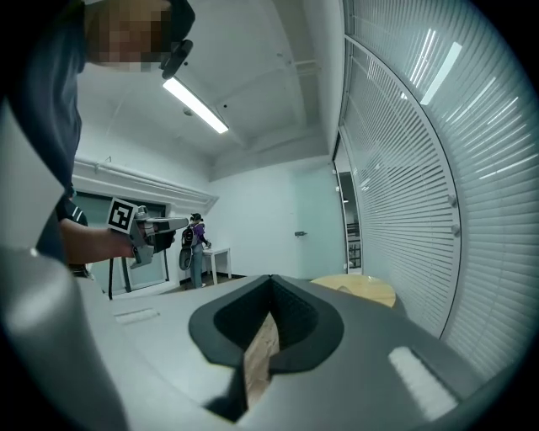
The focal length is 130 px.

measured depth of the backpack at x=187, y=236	2.17 m
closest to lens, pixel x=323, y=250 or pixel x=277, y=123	Pixel x=323, y=250
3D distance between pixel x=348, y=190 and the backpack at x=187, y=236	3.46 m
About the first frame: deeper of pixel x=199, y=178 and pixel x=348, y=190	Pixel x=199, y=178
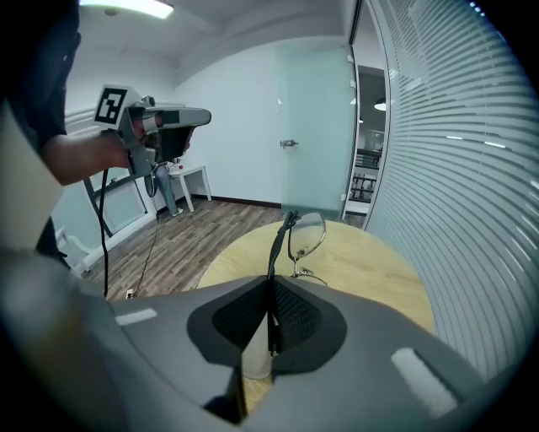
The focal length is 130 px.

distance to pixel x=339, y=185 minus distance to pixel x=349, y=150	0.26 m
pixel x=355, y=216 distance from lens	1.88 m
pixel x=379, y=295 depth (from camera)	0.23 m
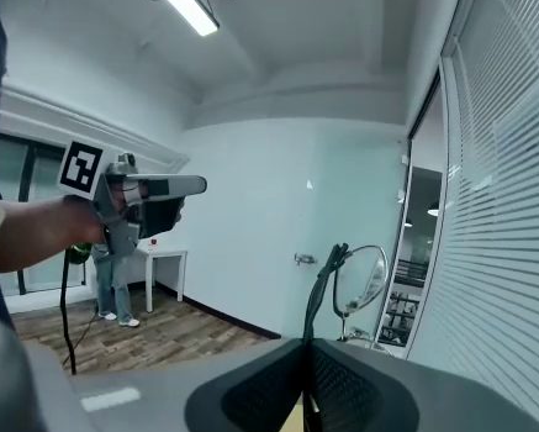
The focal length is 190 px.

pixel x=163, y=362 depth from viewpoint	1.22 m
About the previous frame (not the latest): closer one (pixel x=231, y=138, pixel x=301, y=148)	Pixel x=301, y=148
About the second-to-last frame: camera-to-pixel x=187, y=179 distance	2.55 m
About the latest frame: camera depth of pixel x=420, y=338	0.49 m
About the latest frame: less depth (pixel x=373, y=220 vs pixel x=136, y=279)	Pixel x=373, y=220
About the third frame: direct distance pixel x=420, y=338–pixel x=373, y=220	1.16 m
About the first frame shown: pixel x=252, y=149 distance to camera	2.87 m
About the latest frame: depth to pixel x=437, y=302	0.46 m
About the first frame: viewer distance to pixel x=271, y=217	2.56 m
